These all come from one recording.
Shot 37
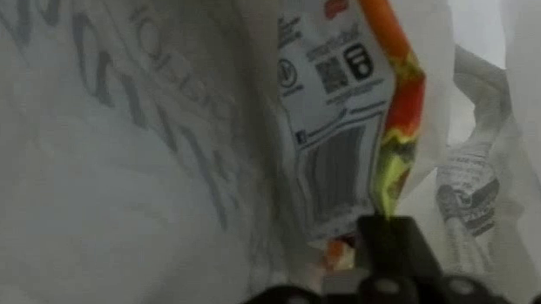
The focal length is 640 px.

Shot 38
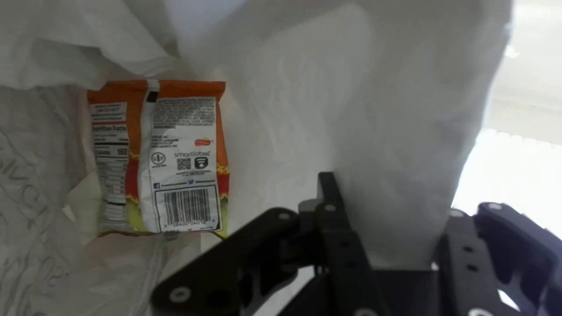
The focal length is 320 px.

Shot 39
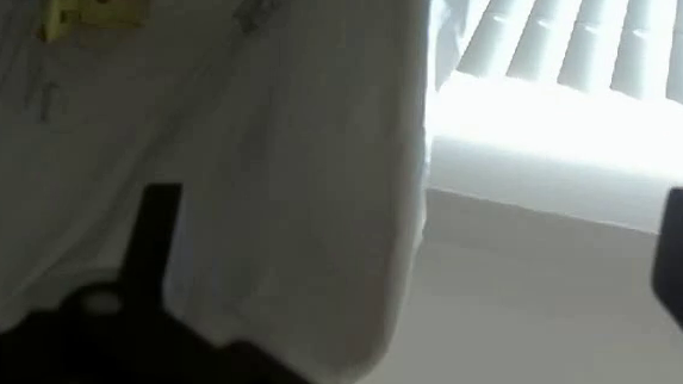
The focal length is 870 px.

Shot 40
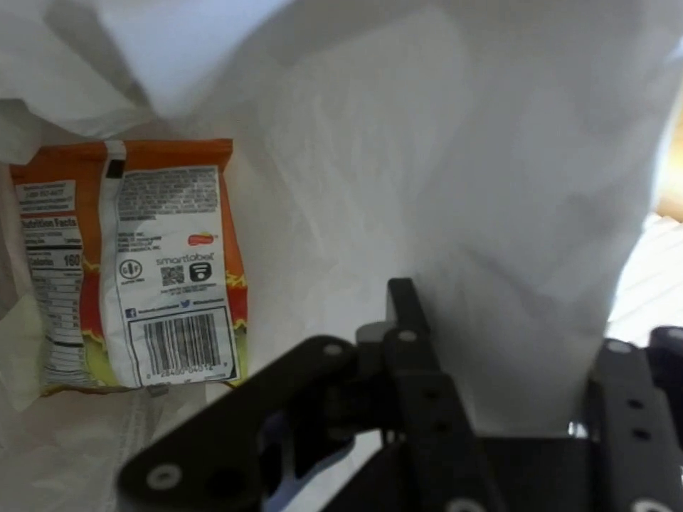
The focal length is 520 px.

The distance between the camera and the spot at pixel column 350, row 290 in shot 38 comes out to 3.0 in.
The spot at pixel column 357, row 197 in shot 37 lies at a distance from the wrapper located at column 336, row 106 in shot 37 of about 1.0 in.
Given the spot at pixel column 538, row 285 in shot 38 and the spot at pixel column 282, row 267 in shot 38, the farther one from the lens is the spot at pixel column 282, row 267 in shot 38.
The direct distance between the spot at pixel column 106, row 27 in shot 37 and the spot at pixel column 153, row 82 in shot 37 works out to 0.8 in.
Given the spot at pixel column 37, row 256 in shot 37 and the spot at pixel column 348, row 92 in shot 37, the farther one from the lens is the spot at pixel column 348, row 92 in shot 37.
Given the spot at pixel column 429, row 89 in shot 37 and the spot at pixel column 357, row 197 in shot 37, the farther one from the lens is the spot at pixel column 429, row 89 in shot 37.
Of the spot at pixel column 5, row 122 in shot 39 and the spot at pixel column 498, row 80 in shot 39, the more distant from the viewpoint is the spot at pixel column 498, row 80 in shot 39.
